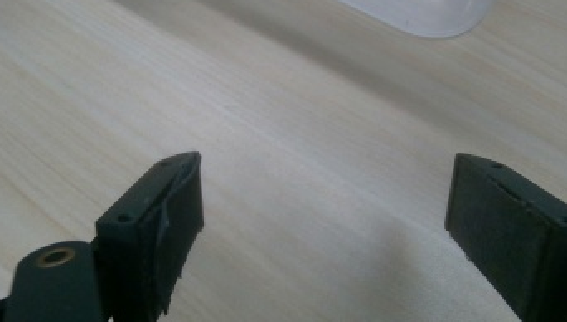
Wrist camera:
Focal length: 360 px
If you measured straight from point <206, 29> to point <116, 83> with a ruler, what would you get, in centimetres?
4.5 centimetres
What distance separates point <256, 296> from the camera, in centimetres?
11.9 centimetres
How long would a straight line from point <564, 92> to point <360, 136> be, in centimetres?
8.8 centimetres
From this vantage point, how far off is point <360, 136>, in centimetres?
13.8 centimetres
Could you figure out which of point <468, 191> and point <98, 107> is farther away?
Point <98, 107>
